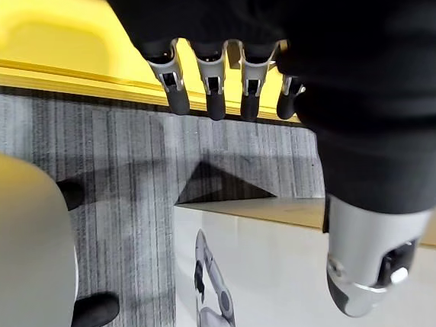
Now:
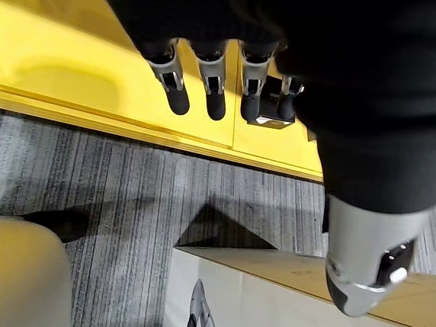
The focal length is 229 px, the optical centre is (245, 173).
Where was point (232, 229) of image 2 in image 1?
[230, 182]
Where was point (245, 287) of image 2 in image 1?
[240, 229]
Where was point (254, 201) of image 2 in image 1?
[249, 154]
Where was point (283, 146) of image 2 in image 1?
[272, 90]
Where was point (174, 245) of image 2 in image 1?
[175, 204]
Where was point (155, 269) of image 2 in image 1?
[159, 227]
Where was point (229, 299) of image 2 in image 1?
[227, 243]
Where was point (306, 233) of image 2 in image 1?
[304, 179]
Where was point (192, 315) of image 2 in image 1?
[198, 261]
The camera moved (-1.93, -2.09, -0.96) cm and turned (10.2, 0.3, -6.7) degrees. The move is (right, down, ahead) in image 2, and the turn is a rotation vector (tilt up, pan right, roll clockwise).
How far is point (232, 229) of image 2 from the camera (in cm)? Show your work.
In image 1: (230, 182)
Lens distortion: small
Without the rotation = (230, 182) rotated by (-10.2, -0.3, 6.7) degrees = (225, 222)
Shift in x = 225 − 232 = -7 px, too small to triangulate
Depth by eye ≈ 65.6 cm
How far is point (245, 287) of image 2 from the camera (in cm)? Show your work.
In image 1: (240, 229)
Lens distortion: small
Without the rotation = (240, 229) rotated by (-10.2, -0.3, 6.7) degrees = (229, 273)
Shift in x = 229 − 245 = -16 px
Pixels from centre = 229 − 245 = -16 px
Depth = (focal length × move right − pixels from centre × move ahead) / shift = (229 × (-1.93) − (-16) × (-0.96)) / (-16) = (-441.97 − 15.36) / (-16) = -457.33 / (-16) = 28.6 cm
